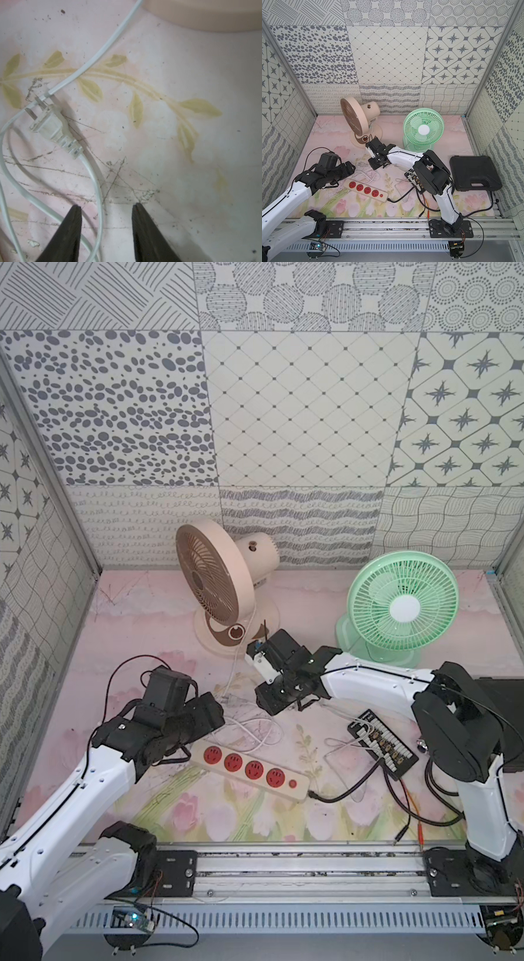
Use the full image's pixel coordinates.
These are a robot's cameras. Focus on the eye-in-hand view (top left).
> What is the depth value of the plug at (49, 126)?
11.6 centimetres.
> I need the actual distance from the plug at (49, 126) to the spot at (232, 128), not the on-screen one.
14.3 centimetres.
> Need depth of the spot at (236, 27) from the camera.
11.6 centimetres.
> Estimate the distance that separates the spot at (199, 74) and the spot at (192, 51).
1.7 centimetres.
> So how far away from us is the spot at (180, 122) in this picture?
12.3 centimetres.
> Where along the depth axis is the spot at (192, 51), counting from the camera?
12.2 centimetres.
> Estimate depth: the spot at (232, 128).
12.2 centimetres.
